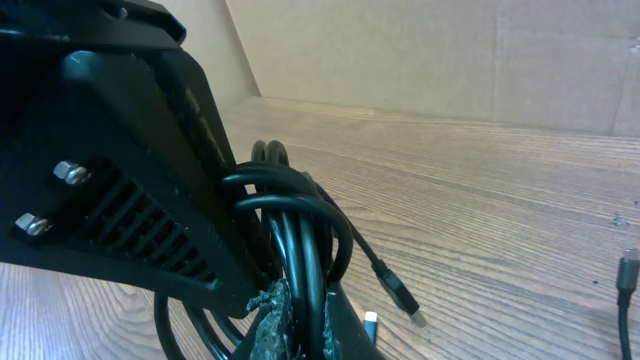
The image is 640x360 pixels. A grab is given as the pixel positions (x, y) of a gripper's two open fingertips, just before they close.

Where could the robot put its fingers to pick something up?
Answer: [[365, 278], [394, 261]]

